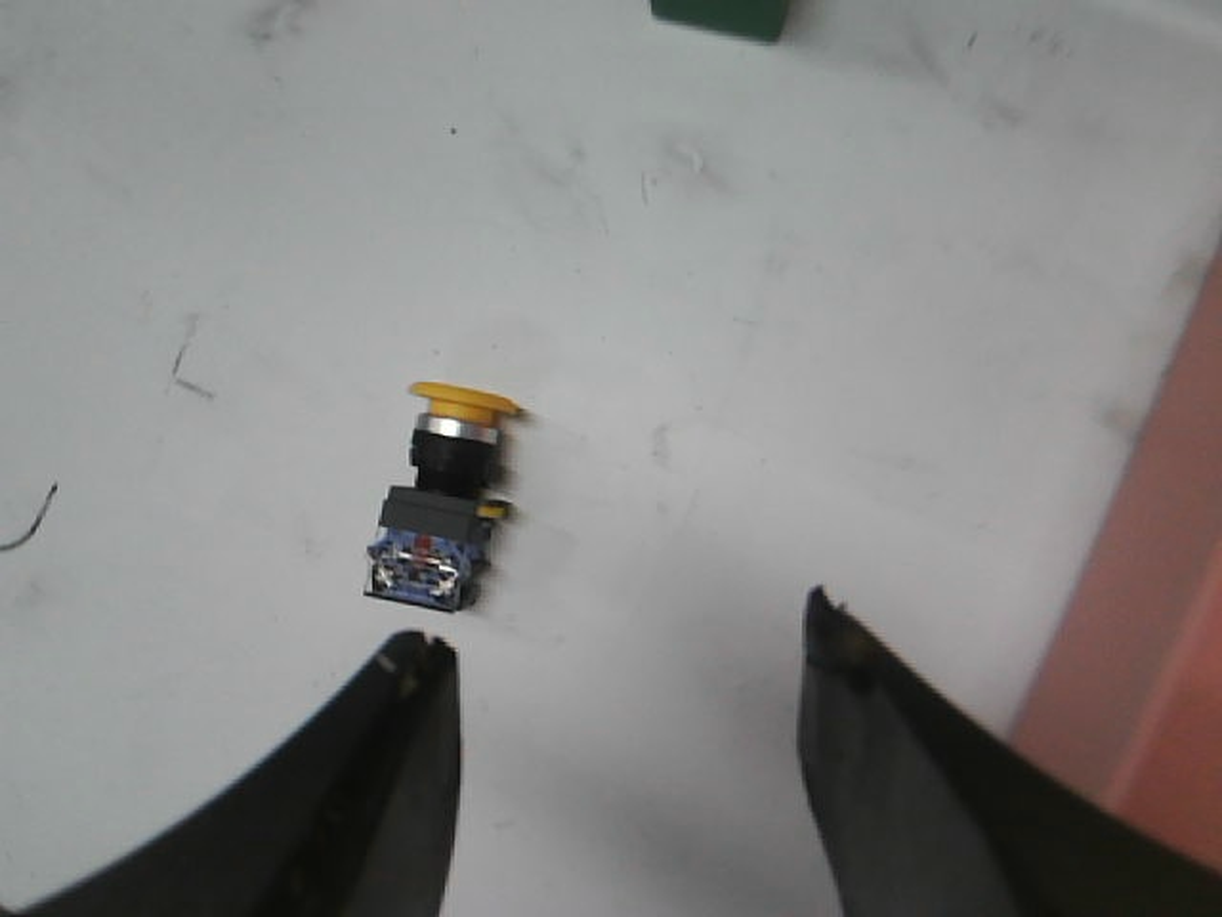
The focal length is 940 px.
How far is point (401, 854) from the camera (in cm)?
9.2
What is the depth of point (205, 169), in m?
0.368
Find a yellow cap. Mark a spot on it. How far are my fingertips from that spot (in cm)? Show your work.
Where the fingertips would meet: pixel (629, 694), depth ≈ 11.7 cm
Yellow cap: pixel (472, 405), depth ≈ 31.9 cm
Forward = object depth - fingertip depth = 31.9 - 11.7 = 20.2 cm
Right of the fingertips ≈ -4.8 cm
Down from the fingertips ≈ -4.2 cm
Distance = √(forward² + right² + down²) = √(20.2² + (-4.8)² + (-4.2)²) = 21.2 cm
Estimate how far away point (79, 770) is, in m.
0.343
